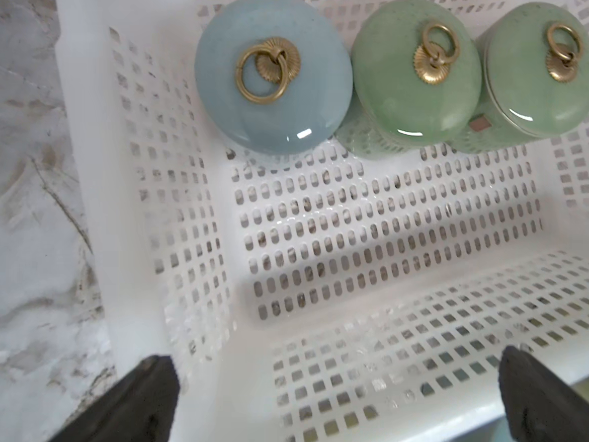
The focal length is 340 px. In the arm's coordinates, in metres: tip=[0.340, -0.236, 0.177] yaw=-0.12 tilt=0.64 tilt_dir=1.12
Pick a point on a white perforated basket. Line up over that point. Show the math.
White perforated basket: pixel (335, 286)
Going straight down, the gripper lands at: (288, 280)
Error right in the image ≈ 0.035 m
Error up in the image ≈ -0.006 m
Image right, in the arm's axes = (cos(yaw), sin(yaw)) = (cos(-0.12), sin(-0.12)) = (0.993, -0.120)
Image up, in the arm's axes = (-sin(yaw), cos(yaw)) = (0.120, 0.993)
Move = error right * image right + error up * image up = 0.035 * (0.993, -0.120) + (-0.006) * (0.120, 0.993) = (0.034, -0.010) m
Goal = tip + move = (0.340, -0.236) + (0.034, -0.010) = (0.374, -0.246) m
Distance to move = sqrt(0.034^2 + (-0.010)^2) = 0.035 m
Already lined up (within 0.02 m)? 0.035 >= 0.02, so no
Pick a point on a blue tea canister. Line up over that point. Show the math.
Blue tea canister: pixel (275, 83)
Going straight down, the gripper lands at: (288, 280)
Error right in the image ≈ -0.017 m
Error up in the image ≈ 0.100 m
Image right, in the arm's axes = (cos(yaw), sin(yaw)) = (cos(-0.12), sin(-0.12)) = (0.993, -0.120)
Image up, in the arm's axes = (-sin(yaw), cos(yaw)) = (0.120, 0.993)
Move = error right * image right + error up * image up = -0.017 * (0.993, -0.120) + 0.100 * (0.120, 0.993) = (-0.005, 0.101) m
Goal = tip + move = (0.340, -0.236) + (-0.005, 0.101) = (0.335, -0.135) m
Distance to move = sqrt((-0.005)^2 + 0.101^2) = 0.101 m
Already lined up (within 0.02 m)? 0.101 >= 0.02, so no
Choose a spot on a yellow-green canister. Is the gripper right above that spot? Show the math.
Yellow-green canister: pixel (416, 62)
Going straight down, the gripper lands at: (288, 280)
Error right in the image ≈ 0.055 m
Error up in the image ≈ 0.116 m
Image right, in the arm's axes = (cos(yaw), sin(yaw)) = (cos(-0.12), sin(-0.12)) = (0.993, -0.120)
Image up, in the arm's axes = (-sin(yaw), cos(yaw)) = (0.120, 0.993)
Move = error right * image right + error up * image up = 0.055 * (0.993, -0.120) + 0.116 * (0.120, 0.993) = (0.069, 0.109) m
Goal = tip + move = (0.340, -0.236) + (0.069, 0.109) = (0.409, -0.127) m
Distance to move = sqrt(0.069^2 + 0.109^2) = 0.129 m
Lined up (within 0.02 m)? 0.129 >= 0.02, so no
